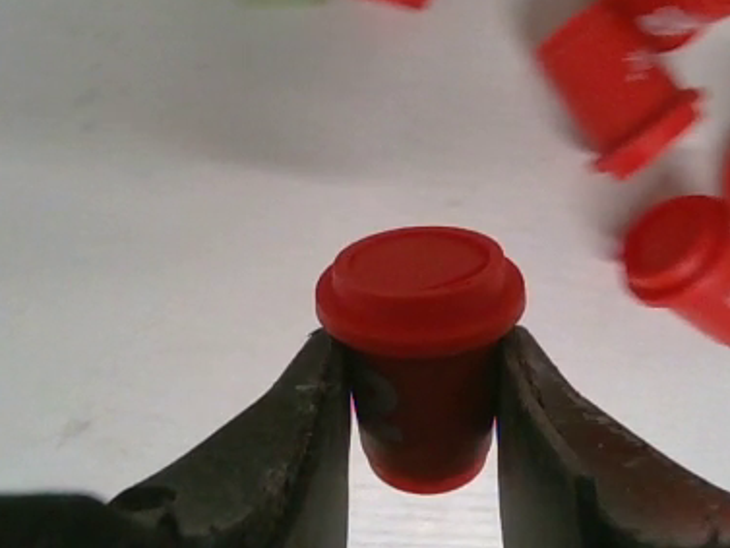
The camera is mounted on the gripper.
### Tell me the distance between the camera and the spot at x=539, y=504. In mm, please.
92

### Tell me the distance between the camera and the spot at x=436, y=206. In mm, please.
223

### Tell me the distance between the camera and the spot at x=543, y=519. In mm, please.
89

